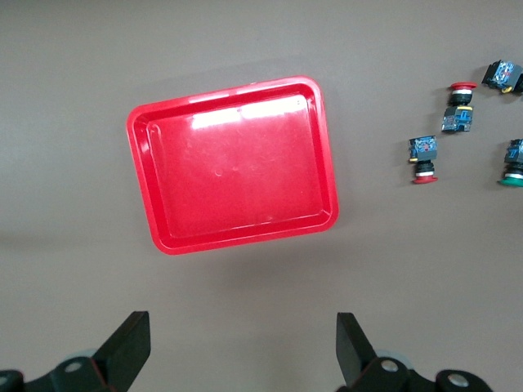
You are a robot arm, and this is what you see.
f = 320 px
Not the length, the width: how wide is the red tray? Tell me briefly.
Approximately 32.9 cm.
